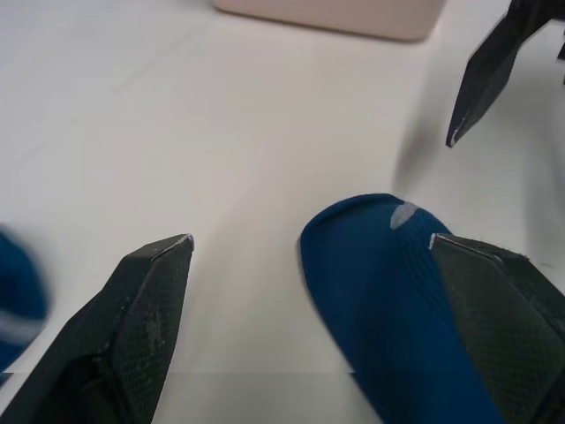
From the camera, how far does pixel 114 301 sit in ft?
0.206

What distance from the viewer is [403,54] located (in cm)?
29.6

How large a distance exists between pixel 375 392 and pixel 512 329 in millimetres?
75

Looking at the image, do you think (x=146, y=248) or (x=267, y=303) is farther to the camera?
(x=267, y=303)

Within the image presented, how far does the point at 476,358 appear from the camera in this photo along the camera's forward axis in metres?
0.078

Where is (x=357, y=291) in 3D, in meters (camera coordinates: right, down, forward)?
(0.033, 0.035, 0.152)

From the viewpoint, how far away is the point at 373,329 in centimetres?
14.1

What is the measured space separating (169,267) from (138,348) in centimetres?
2.2

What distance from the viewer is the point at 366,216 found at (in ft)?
0.580

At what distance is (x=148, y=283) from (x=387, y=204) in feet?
0.465

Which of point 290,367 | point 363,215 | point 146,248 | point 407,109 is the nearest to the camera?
point 146,248

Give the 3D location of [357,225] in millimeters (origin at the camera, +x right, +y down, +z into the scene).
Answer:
(37, 7, 173)

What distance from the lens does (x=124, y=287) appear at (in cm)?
6.6

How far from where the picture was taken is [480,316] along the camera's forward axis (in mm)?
76

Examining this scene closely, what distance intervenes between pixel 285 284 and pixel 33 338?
0.104m

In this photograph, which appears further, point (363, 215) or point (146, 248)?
point (363, 215)

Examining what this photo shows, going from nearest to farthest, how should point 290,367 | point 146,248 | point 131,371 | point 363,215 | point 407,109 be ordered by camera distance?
point 131,371, point 146,248, point 290,367, point 363,215, point 407,109

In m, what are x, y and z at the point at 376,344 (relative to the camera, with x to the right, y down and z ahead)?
(0.037, 0.053, 0.137)

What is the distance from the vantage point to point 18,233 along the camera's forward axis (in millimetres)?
173

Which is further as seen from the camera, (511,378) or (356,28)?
(356,28)

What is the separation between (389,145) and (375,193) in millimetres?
44

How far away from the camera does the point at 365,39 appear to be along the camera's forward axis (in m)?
0.311
